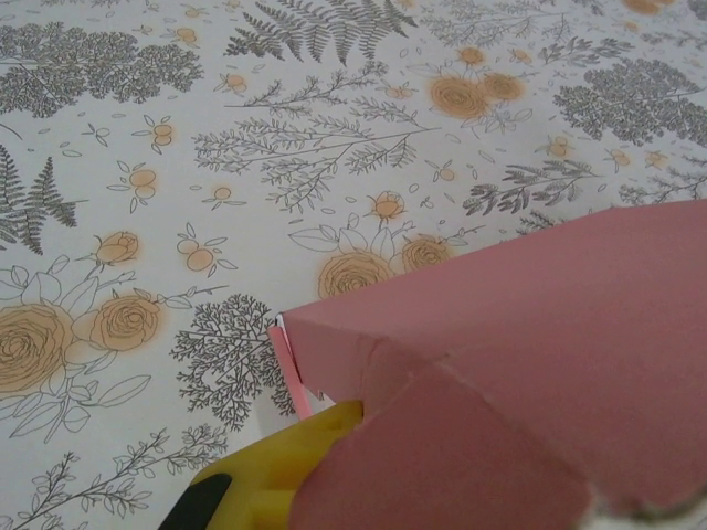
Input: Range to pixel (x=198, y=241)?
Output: Roughly 214 mm.
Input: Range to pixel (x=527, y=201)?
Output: Roughly 263 mm.
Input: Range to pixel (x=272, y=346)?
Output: Roughly 191 mm.
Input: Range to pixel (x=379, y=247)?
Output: Roughly 228 mm.
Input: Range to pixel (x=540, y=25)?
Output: Roughly 377 mm.
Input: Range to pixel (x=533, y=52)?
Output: Roughly 352 mm.
